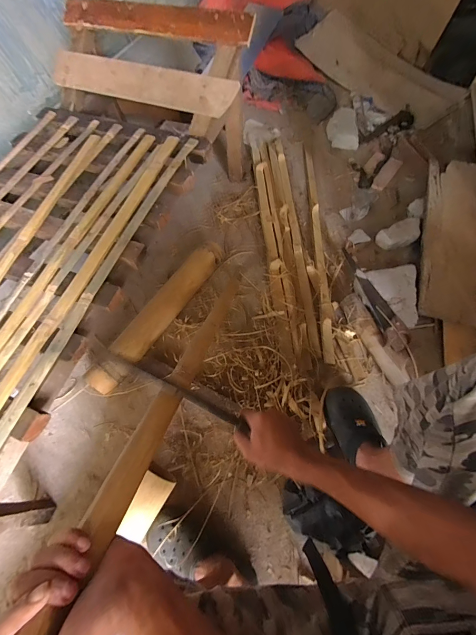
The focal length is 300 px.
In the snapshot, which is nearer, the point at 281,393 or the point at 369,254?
the point at 281,393

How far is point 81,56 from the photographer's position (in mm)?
957

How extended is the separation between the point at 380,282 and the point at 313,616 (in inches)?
32.32

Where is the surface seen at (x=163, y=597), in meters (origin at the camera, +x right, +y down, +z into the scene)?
(-0.067, 0.254, 0.268)

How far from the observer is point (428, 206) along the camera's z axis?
103.1cm

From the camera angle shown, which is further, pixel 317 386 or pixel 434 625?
pixel 317 386

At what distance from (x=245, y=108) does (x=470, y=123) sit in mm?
1000

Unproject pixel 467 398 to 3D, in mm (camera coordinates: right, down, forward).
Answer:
(327, 115, 423)

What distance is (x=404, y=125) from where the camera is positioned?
1332 mm

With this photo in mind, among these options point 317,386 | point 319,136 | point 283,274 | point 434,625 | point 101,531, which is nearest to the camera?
point 101,531

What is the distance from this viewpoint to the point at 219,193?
124.5 cm

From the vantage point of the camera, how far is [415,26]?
145.1cm

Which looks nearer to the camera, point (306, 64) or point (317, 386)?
point (317, 386)

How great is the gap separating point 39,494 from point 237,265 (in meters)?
0.894

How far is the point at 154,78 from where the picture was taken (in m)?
0.919

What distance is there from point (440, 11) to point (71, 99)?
5.461 feet

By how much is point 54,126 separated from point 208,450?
1121 mm

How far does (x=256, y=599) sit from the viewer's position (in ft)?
1.358

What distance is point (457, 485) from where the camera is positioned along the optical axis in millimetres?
413

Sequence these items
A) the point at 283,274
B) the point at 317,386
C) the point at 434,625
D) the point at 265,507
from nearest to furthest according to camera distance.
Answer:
the point at 434,625
the point at 265,507
the point at 317,386
the point at 283,274

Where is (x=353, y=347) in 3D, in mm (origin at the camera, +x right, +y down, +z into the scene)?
(348, 92, 898)

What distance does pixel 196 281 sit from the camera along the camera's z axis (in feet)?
3.305

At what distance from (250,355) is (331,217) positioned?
643 millimetres
